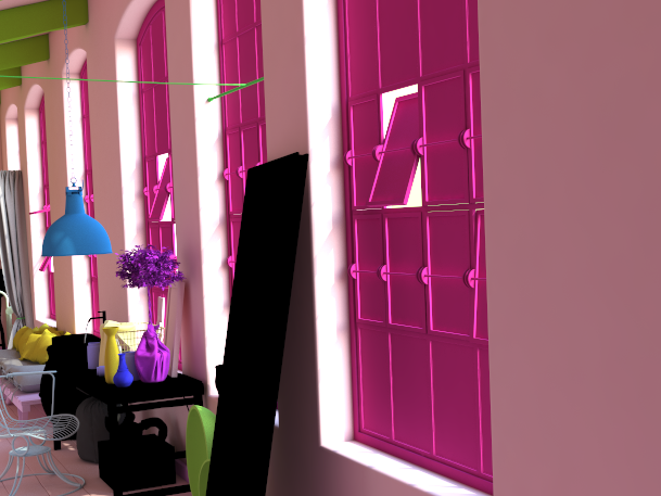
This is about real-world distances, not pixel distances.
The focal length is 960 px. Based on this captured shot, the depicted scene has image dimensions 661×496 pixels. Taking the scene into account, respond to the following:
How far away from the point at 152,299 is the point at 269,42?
146 inches

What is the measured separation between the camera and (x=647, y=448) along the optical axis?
292 cm

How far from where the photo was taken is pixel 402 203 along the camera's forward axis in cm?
436

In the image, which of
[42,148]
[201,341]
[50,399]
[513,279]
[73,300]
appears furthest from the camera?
[42,148]

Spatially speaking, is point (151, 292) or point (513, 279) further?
point (151, 292)

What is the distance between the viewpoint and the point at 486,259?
11.8 ft

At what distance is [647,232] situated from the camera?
113 inches

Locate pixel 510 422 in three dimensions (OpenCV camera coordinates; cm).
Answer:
(66, 64, 352)

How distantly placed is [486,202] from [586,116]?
0.60 metres

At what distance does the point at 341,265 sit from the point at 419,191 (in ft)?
23.1

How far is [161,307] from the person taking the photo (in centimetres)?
813

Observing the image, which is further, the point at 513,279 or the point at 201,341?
the point at 201,341

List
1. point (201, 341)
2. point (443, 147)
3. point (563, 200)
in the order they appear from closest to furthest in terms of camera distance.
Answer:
1. point (563, 200)
2. point (443, 147)
3. point (201, 341)

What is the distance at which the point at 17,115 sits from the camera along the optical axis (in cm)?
1319

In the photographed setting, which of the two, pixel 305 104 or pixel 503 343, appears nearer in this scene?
pixel 503 343

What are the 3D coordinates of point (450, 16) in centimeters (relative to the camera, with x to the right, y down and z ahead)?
(51, -98, 413)

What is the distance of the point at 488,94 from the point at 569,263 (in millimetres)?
735

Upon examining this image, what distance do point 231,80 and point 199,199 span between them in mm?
826

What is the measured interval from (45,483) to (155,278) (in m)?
1.89

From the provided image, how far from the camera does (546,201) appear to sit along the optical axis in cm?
328

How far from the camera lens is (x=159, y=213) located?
7870 millimetres

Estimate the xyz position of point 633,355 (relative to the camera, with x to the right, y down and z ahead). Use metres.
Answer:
(0.92, 0.33, 2.95)

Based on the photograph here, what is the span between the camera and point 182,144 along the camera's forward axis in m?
6.77
